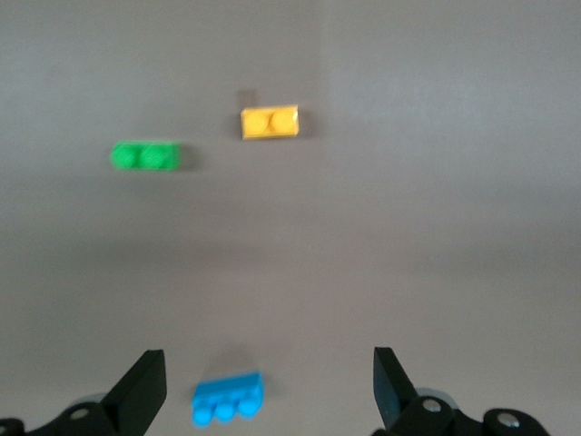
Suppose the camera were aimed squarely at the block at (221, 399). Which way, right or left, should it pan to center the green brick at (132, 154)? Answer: Left.
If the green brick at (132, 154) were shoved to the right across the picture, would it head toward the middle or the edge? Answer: The middle.
